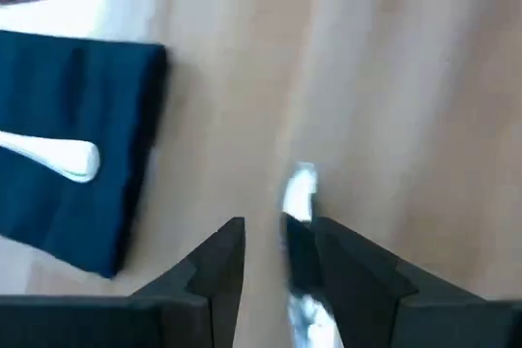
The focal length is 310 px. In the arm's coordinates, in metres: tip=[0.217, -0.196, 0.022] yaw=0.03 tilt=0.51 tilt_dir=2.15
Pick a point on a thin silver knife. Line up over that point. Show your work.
Thin silver knife: pixel (299, 197)
Where the gripper would land: (294, 224)
Offset right in the image ≈ 0.002 m
Offset up in the image ≈ 0.012 m
Image right, in the arm's axes = (cos(yaw), sin(yaw)) = (cos(0.03), sin(0.03)) = (1.000, 0.030)
Image up, in the arm's axes = (-sin(yaw), cos(yaw)) = (-0.030, 1.000)
Move = offset right · image right + offset up · image up = 0.002 · (1.000, 0.030) + 0.012 · (-0.030, 1.000) = (0.002, 0.012) m
Goal = tip + move = (0.217, -0.196) + (0.002, 0.012) = (0.219, -0.184) m
Length of the move = √(0.002² + 0.012²) = 0.012 m
Lined up before moving (within 0.02 m)? 0.012 < 0.02, so yes
